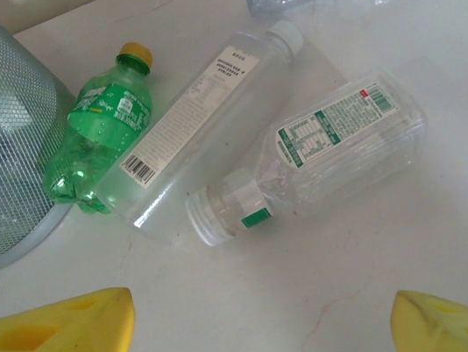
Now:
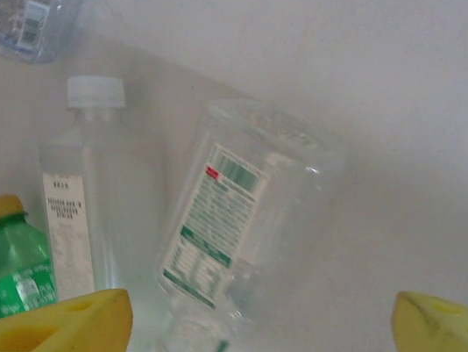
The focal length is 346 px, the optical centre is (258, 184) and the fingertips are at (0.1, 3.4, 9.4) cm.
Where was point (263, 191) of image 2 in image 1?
[391, 114]
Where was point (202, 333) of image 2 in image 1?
[262, 189]
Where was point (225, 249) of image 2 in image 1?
[340, 134]
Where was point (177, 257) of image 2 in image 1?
[300, 125]
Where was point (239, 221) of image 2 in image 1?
[363, 122]
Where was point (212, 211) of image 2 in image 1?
[348, 111]
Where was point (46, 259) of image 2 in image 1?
[145, 104]
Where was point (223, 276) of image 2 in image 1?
[325, 148]
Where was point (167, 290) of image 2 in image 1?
[265, 146]
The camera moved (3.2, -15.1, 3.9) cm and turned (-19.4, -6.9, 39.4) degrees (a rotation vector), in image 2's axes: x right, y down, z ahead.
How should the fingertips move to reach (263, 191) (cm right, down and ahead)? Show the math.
Match in image 1: (391, 114)
Lens distortion: small
With the camera's turn undone = (391, 114) rotated by (19.4, 6.9, -39.4) degrees = (329, -128)
Disparity in y = -128 − 191 = -319 px
Pixels from centre = -128 − 184 = -312 px
Depth = (focal length × move down − pixels from centre × move ahead) / disparity = (346 × (-15.1) − (-312) × 3.9) / (-319) = (-5224.6 − (-1216.8)) / (-319) = -4007.8 / (-319) = 12.6 cm
Right of the camera = (x − centre x) × depth / focal length = (263 − 258) × 12.6 / 346 = 0.2 cm
Down from the camera = (y − centre y) × depth / focal length = (191 − 184) × 12.6 / 346 = 0.3 cm
Offset = (right, down, depth) − fingertips = (0.2, 0.3, 12.6) − (0.1, 3.4, 9.4) = (0.1, -3.1, 3.2) cm
Between the fingers? no
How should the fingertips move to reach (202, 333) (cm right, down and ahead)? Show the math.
Match in image 1: (262, 189)
Lens distortion: small
With the camera's turn undone = (262, 189) rotated by (19.4, 6.9, -39.4) degrees = (264, 58)
Disparity in y = 58 − 333 = -275 px
Pixels from centre = 58 − 184 = -126 px
Depth = (focal length × move down − pixels from centre × move ahead) / disparity = (346 × (-15.1) − (-126) × 3.9) / (-275) = (-5224.6 − (-491.4)) / (-275) = -4733.2 / (-275) = 17.2 cm
Right of the camera = (x − centre x) × depth / focal length = (202 − 258) × 17.2 / 346 = -2.8 cm
Down from the camera = (y − centre y) × depth / focal length = (333 − 184) × 17.2 / 346 = 7.4 cm
Offset = (right, down, depth) − fingertips = (-2.8, 7.4, 17.2) − (0.1, 3.4, 9.4) = (-2.9, 4.0, 7.8) cm
Between the fingers? no
